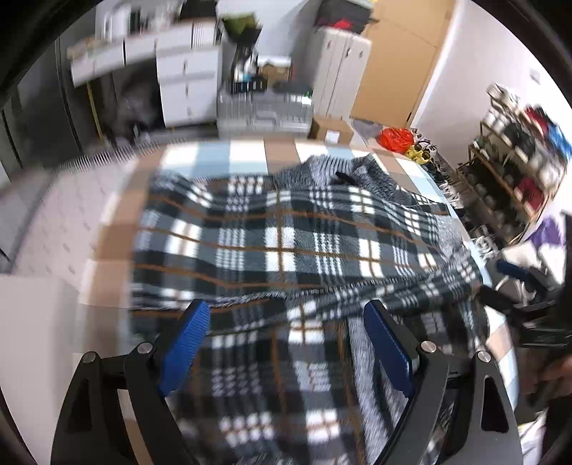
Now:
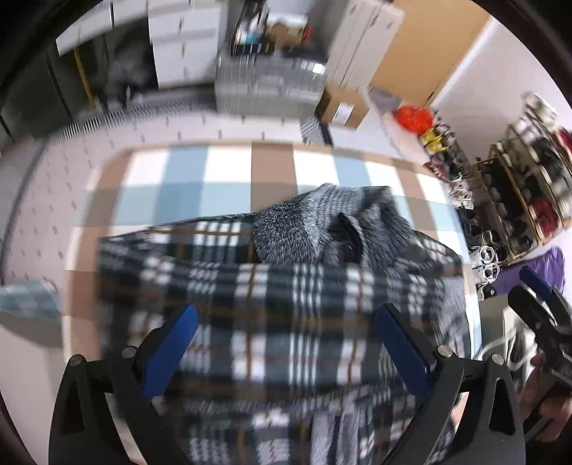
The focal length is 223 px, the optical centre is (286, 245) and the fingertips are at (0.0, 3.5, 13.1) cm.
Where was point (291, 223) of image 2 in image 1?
[301, 173]
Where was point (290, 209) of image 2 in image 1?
[299, 167]
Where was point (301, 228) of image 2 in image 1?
[310, 176]
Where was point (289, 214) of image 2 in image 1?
[299, 168]
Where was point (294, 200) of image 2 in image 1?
[301, 164]
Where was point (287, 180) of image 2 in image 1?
[293, 160]
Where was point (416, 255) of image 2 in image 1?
[404, 198]
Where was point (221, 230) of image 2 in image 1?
[249, 181]
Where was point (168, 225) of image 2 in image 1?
[206, 182]
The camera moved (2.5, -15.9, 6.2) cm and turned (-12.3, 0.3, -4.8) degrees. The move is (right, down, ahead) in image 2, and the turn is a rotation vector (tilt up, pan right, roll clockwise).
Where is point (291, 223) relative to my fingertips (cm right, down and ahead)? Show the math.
Same point in image 1: (301, 173)
Lens distortion: small
Corrected for the turn = (301, 173) rotated by (12.3, -0.3, 4.8) degrees = (310, 117)
Disparity in y = 117 − 223 = -106 px
Pixels from centre = 117 − 245 = -128 px
Depth = (focal length × move down − pixels from centre × move ahead) ÷ disparity = (223 × (-15.9) − (-128) × 6.2) ÷ (-106) = (-3545.7 − (-793.6)) ÷ (-106) = -2752.1 ÷ (-106) = 26.0 cm
Right of the camera = (x − centre x) × depth ÷ focal length = (291 − 286) × 26.0 ÷ 223 = 0.6 cm
Down from the camera = (y − centre y) × depth ÷ focal length = (223 − 245) × 26.0 ÷ 223 = -2.6 cm
Offset = (right, down, depth) − fingertips = (0.6, -2.6, 26.0) − (0.0, 3.5, 13.1) = (0.6, -6.1, 12.9) cm
Would closing now pinch that exact spot? no
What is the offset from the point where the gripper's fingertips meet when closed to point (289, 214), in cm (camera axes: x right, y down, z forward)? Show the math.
Same point in image 1: (299, 168)
Lens distortion: small
Corrected for the turn = (299, 168) rotated by (12.3, -0.3, 4.8) degrees = (308, 111)
Disparity in y = 111 − 214 = -103 px
Pixels from centre = 111 − 245 = -134 px
Depth = (focal length × move down − pixels from centre × move ahead) ÷ disparity = (223 × (-15.9) − (-134) × 6.2) ÷ (-103) = (-3545.7 − (-830.8)) ÷ (-103) = -2714.9 ÷ (-103) = 26.4 cm
Right of the camera = (x − centre x) × depth ÷ focal length = (289 − 286) × 26.4 ÷ 223 = 0.4 cm
Down from the camera = (y − centre y) × depth ÷ focal length = (214 − 245) × 26.4 ÷ 223 = -3.7 cm
Offset = (right, down, depth) − fingertips = (0.4, -3.7, 26.4) − (0.0, 3.5, 13.1) = (0.4, -7.2, 13.3) cm
Would closing now pinch that exact spot? no
